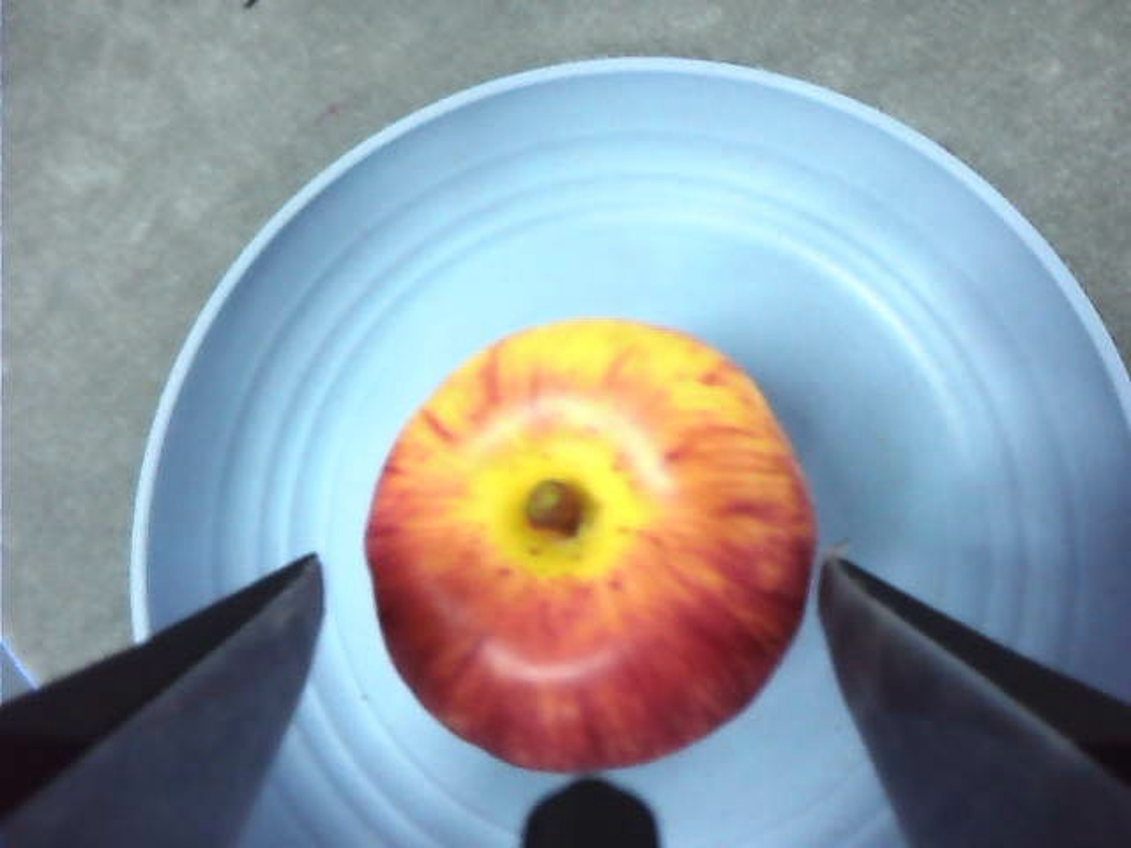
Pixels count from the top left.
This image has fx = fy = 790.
The apple near x=592, y=539 sits 109 mm from the camera.
The plate near x=921, y=301 sits 176 mm from the camera.
To grasp the apple near x=592, y=539, the gripper must open about 64 mm.
